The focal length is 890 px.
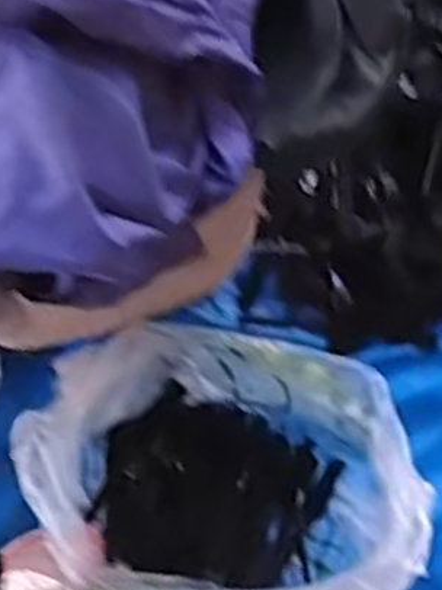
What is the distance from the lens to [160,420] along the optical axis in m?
0.771

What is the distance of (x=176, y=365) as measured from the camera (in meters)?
0.763

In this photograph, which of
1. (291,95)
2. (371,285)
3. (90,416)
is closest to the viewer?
(291,95)

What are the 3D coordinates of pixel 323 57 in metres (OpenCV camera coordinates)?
(0.066, -0.156, 0.617)

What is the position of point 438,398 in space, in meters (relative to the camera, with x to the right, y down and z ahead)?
(0.195, 0.095, 0.818)

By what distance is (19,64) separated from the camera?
1.553ft

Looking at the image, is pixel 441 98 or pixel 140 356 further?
pixel 441 98

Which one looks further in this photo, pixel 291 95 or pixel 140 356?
pixel 140 356

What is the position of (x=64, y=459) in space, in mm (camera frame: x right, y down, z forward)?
(-124, 132, 693)

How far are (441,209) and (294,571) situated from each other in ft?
1.204

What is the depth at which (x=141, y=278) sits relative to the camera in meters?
0.549

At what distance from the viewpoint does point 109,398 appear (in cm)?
72.9

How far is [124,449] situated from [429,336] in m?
0.304

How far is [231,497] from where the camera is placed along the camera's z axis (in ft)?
2.470

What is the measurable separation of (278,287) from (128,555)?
0.962 ft

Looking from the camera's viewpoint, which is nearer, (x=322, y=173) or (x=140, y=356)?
(x=140, y=356)

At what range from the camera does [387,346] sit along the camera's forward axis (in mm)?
856

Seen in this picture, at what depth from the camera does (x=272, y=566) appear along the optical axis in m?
0.757

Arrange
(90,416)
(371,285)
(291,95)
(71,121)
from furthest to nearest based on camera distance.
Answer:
(371,285) → (90,416) → (291,95) → (71,121)

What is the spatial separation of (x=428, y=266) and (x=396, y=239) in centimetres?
3.9

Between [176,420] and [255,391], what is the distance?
2.92 inches

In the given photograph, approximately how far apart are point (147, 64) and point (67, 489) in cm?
33.9

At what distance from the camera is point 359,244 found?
0.862 metres
